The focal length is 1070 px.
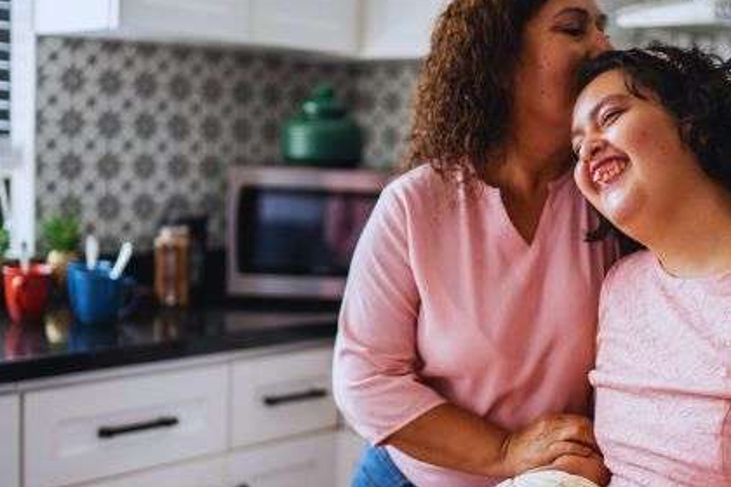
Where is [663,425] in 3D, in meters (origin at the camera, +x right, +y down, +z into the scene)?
(0.30, 0.18, 1.07)

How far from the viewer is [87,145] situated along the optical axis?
2799mm

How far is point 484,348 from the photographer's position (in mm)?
1358

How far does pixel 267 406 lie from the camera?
238 centimetres

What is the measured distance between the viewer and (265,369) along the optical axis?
2374 mm

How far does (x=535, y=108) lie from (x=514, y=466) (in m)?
0.45

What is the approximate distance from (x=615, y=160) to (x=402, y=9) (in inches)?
70.7

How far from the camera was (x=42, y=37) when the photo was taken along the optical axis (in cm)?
269

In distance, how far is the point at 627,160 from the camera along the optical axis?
110cm

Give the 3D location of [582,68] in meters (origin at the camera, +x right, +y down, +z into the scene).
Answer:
(0.26, -0.21, 1.26)

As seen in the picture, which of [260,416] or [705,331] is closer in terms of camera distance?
[705,331]

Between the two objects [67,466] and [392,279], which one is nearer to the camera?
[392,279]

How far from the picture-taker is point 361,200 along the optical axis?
273 cm

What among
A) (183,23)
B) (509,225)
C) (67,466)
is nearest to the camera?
(509,225)

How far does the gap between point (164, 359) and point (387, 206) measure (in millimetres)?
926

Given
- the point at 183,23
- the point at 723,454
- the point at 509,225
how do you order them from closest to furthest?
the point at 723,454 < the point at 509,225 < the point at 183,23

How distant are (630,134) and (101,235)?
6.53 feet

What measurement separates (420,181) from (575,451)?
41 centimetres

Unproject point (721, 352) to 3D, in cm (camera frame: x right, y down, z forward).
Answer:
(34, 10, 101)

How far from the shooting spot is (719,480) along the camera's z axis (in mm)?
1013

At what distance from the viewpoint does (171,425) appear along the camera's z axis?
2.21 m

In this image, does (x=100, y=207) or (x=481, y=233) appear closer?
(x=481, y=233)

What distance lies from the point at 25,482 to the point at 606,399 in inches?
48.7
